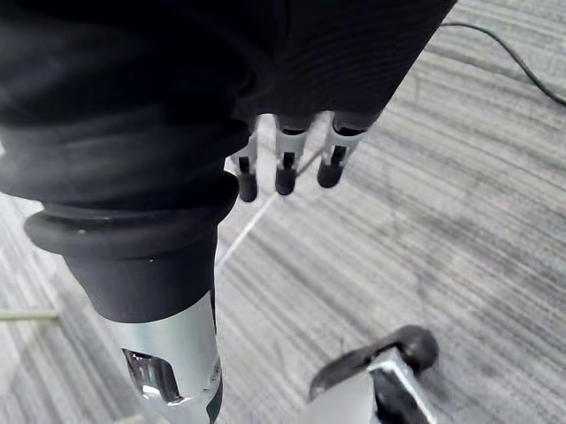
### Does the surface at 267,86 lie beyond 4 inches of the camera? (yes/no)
no

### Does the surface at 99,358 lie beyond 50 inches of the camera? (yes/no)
no

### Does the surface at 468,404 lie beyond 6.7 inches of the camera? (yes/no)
yes

